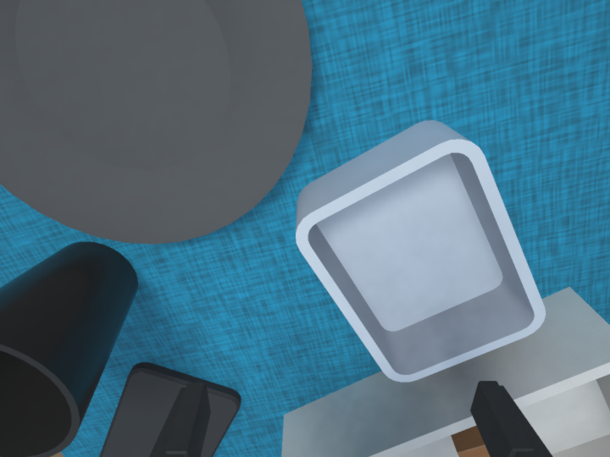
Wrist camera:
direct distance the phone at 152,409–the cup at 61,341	14cm
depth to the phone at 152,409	26cm
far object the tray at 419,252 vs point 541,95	the tray at 419,252
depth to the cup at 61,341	15cm
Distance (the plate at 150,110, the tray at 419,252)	15cm
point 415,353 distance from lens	22cm
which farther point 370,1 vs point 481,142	point 481,142
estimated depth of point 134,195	19cm
